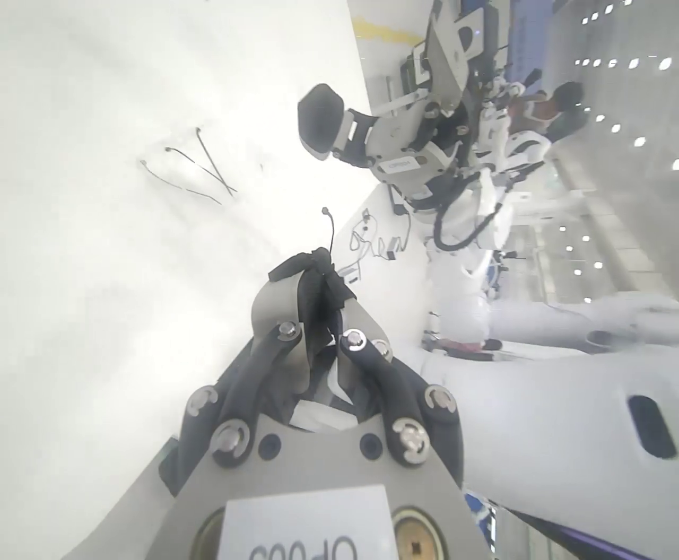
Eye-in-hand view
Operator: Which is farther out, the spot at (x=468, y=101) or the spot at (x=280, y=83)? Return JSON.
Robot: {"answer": "spot at (x=280, y=83)"}
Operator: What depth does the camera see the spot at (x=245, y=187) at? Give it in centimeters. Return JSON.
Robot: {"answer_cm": 37.4}
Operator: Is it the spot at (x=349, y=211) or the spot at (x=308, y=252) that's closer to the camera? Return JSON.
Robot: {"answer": "spot at (x=308, y=252)"}
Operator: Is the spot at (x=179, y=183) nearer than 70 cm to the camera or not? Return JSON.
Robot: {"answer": true}
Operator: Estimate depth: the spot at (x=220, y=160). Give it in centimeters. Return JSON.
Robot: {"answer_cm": 33.9}
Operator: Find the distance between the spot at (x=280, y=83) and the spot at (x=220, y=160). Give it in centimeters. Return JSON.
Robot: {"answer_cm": 21.4}
